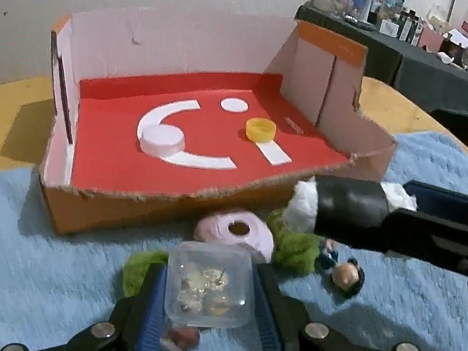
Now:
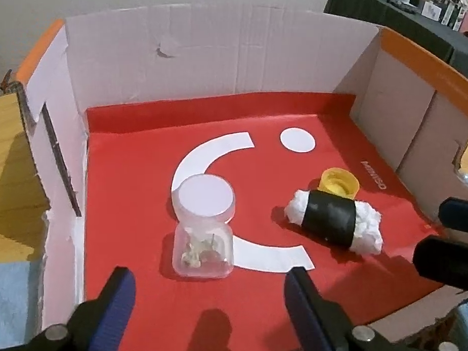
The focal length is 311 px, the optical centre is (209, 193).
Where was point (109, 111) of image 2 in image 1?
[95, 82]
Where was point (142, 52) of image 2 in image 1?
[121, 40]
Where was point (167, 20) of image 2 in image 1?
[139, 19]
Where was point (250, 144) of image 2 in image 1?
[197, 106]
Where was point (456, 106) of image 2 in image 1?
[348, 63]
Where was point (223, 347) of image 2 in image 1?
hidden
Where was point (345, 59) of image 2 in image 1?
[271, 46]
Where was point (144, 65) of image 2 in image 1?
[122, 49]
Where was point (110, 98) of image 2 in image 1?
[97, 73]
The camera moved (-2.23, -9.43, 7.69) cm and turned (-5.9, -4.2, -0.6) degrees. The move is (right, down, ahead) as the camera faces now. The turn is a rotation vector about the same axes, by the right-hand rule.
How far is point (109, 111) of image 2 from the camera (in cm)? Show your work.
Same point in image 1: (95, 82)
Lens distortion: too large to triangulate
Estimated depth: about 23.9 cm
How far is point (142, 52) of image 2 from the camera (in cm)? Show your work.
Same point in image 1: (121, 40)
Lens distortion: too large to triangulate
Estimated depth: about 21.6 cm
